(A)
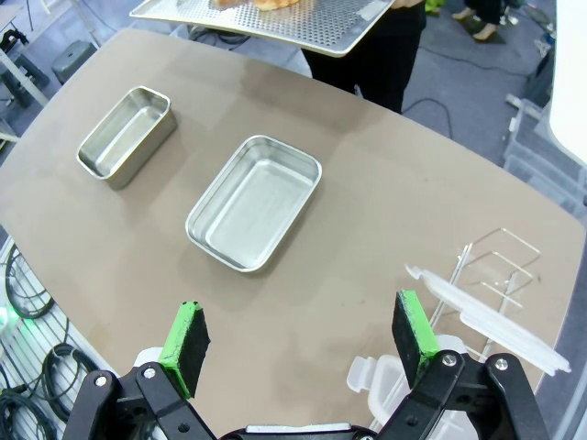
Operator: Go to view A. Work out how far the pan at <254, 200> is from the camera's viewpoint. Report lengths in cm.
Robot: 49.5 cm
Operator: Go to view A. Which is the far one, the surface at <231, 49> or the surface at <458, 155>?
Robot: The surface at <231, 49>
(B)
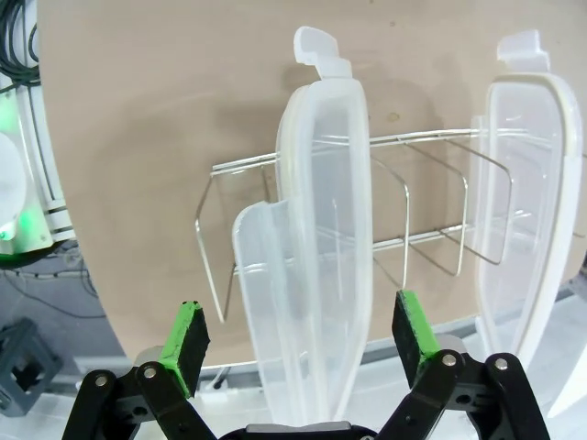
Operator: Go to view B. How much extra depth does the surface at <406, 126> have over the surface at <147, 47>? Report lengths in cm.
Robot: 4.6 cm
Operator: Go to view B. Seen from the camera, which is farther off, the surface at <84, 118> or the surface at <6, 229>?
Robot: The surface at <6, 229>
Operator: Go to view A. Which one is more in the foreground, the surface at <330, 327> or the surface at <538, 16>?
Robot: The surface at <330, 327>
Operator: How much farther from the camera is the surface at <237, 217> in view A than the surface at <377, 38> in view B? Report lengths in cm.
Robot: 26.3 cm
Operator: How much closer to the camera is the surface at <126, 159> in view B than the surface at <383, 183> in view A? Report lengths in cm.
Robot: 24.4 cm
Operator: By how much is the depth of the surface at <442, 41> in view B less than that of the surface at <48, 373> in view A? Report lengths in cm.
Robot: 30.7 cm
